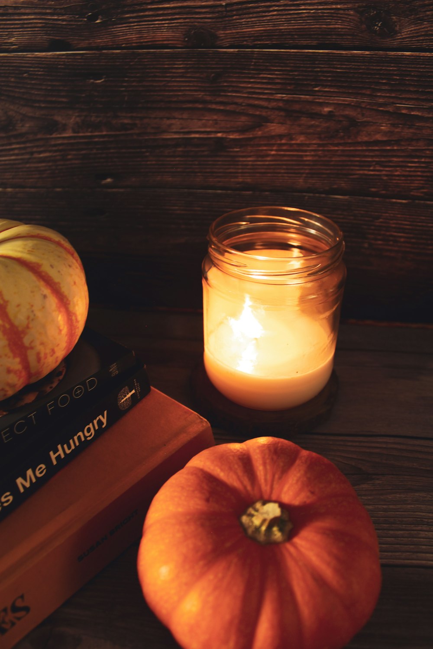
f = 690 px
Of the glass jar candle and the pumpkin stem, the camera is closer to the pumpkin stem.
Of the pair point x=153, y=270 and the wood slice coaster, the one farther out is point x=153, y=270.
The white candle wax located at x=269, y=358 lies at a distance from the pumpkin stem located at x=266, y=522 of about 11 cm.
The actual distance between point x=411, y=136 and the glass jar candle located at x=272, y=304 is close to 14 cm.
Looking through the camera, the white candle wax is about 37 cm away.
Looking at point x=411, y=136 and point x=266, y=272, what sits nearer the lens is point x=266, y=272.
